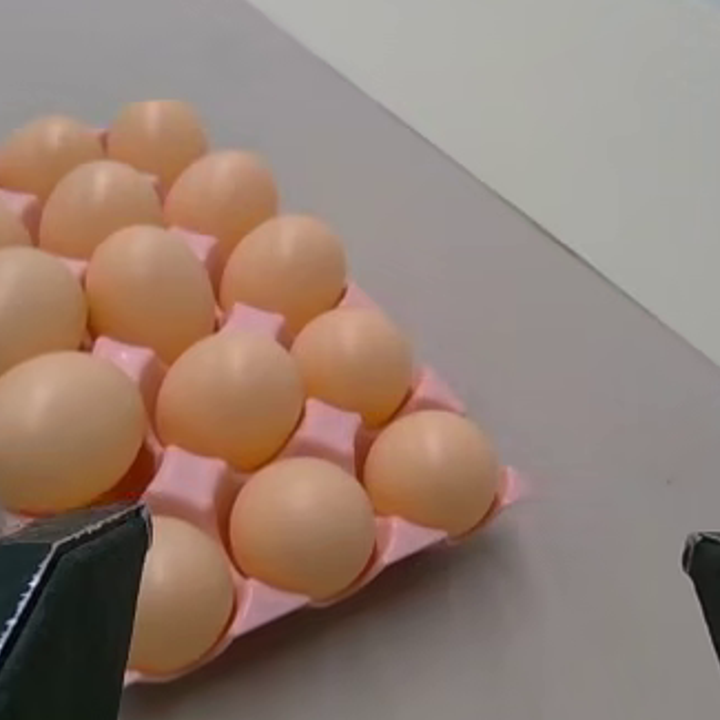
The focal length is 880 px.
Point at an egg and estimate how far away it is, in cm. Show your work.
Position in the image: (302, 519)
Opposite edges: (233, 506), (374, 544)
Size in the image = sqrt((374 - 233)^2 + (544 - 506)^2) = 146 px
Physical size ≈ 3.8 cm
Depth = focal length * physical size / size in the image = 880 * 3.8 / 146 = 22.9 cm
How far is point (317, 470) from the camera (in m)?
0.23
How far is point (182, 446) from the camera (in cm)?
24.5
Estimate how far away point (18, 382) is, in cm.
22.5
